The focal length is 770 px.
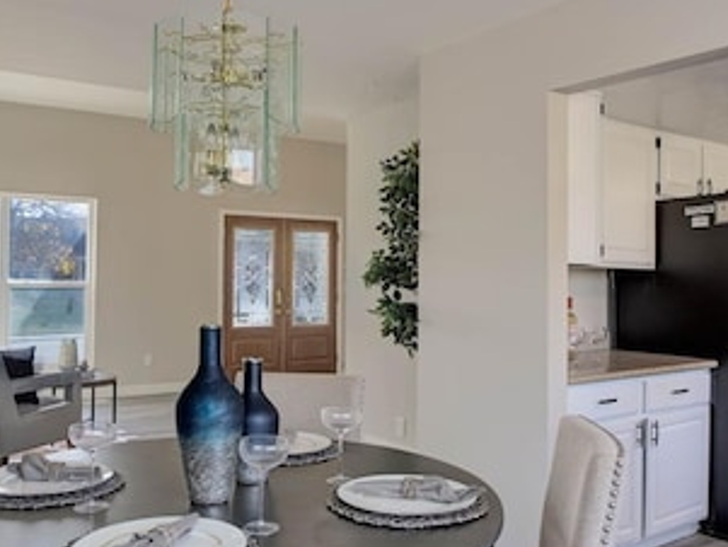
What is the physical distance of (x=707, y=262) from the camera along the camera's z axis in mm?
3814

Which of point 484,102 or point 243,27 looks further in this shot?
point 484,102

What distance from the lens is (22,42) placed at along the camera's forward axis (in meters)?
3.54

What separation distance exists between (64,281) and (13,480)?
613cm

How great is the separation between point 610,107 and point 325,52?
5.04 feet

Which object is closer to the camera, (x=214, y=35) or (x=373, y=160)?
(x=214, y=35)

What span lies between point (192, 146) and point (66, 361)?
12.5 feet

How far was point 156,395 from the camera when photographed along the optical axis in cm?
777

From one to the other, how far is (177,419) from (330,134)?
7.10 metres

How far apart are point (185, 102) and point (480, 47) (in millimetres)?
1569

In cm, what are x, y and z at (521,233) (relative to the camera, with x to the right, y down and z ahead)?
(64, -16, 316)

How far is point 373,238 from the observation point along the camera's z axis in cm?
538

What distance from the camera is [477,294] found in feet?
11.0

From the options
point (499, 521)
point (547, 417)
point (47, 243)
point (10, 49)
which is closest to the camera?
point (499, 521)

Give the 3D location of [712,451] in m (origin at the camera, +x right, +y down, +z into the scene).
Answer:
(1.71, 0.88, 3.82)

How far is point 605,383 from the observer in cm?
328

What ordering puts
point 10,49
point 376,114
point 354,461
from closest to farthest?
1. point 354,461
2. point 10,49
3. point 376,114

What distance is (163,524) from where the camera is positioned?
1.45 metres

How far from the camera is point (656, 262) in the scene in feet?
13.3

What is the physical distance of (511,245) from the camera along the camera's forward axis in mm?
3208

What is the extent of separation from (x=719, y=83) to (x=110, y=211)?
5747mm

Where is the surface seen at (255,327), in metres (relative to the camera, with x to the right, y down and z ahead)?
(-1.21, 0.60, 8.48)

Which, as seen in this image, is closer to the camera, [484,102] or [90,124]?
[484,102]
